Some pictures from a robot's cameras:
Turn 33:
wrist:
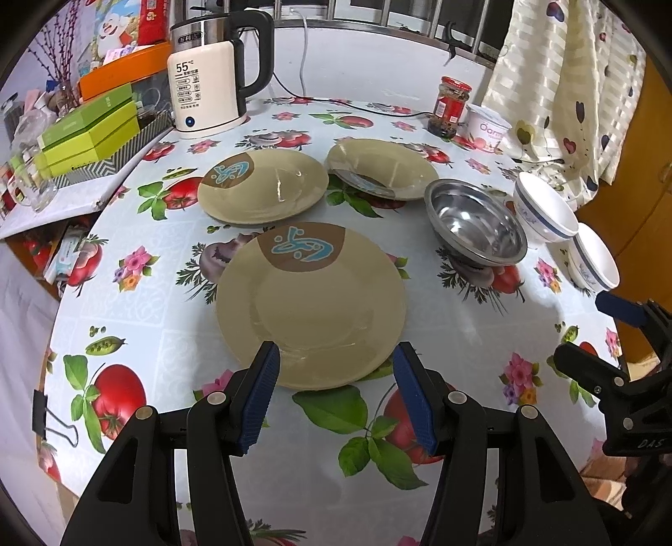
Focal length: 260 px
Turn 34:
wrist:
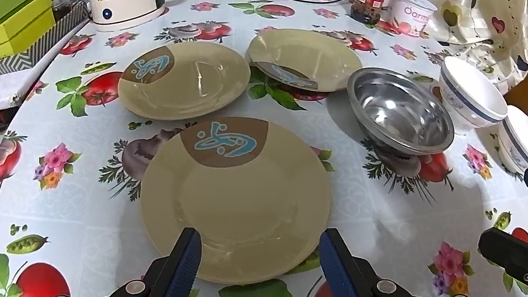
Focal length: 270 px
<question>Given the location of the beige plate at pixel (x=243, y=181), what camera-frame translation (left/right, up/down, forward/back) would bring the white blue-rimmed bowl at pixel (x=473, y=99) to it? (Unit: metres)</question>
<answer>Left by 0.253 m; down by 0.087 m; back by 0.004 m</answer>
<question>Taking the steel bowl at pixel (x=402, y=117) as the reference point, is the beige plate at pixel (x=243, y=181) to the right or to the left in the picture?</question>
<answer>Left</answer>
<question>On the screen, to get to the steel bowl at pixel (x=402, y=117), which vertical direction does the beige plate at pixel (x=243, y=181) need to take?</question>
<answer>Up</answer>
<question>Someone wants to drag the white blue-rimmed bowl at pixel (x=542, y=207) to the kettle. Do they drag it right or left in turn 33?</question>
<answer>Left</answer>
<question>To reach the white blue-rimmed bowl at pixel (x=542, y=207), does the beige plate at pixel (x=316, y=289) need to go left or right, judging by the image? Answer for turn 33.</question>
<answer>Right</answer>
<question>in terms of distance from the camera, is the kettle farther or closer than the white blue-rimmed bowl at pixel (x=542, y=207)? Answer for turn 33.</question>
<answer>Farther</answer>
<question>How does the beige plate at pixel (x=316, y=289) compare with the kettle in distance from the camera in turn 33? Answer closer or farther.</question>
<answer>Closer</answer>
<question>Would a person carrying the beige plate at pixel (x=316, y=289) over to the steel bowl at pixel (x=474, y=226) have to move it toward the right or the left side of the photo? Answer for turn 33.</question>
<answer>Right</answer>
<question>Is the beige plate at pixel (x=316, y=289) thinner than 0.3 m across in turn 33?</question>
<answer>Yes</answer>
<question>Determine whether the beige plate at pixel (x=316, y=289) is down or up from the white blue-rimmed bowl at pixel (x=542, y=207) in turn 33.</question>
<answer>Down</answer>
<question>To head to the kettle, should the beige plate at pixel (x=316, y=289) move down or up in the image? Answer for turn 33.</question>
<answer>Up</answer>
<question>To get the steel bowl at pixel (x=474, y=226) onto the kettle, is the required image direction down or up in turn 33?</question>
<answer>Up</answer>
